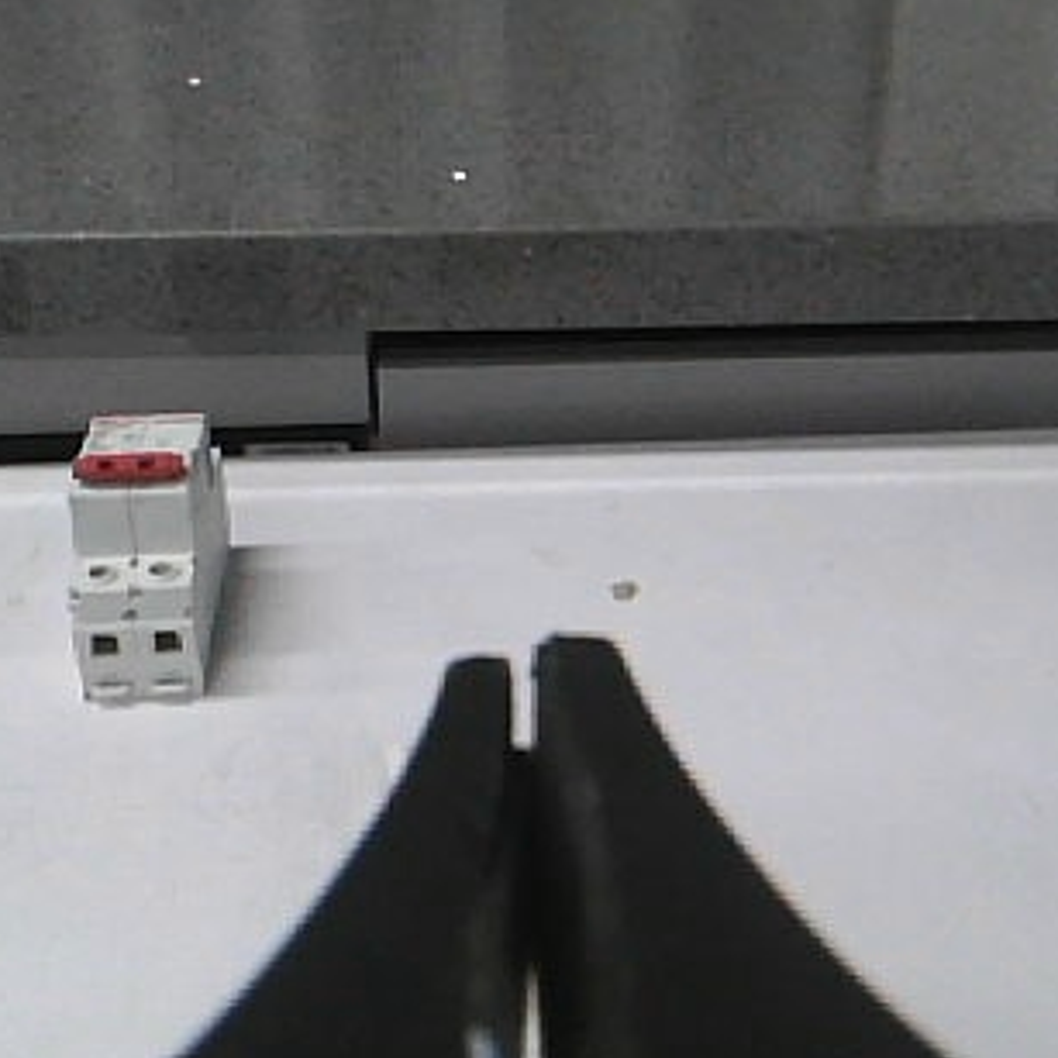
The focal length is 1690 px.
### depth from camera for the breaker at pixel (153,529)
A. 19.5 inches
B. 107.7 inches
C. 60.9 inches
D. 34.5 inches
A

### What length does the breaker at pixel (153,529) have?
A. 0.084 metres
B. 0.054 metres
A

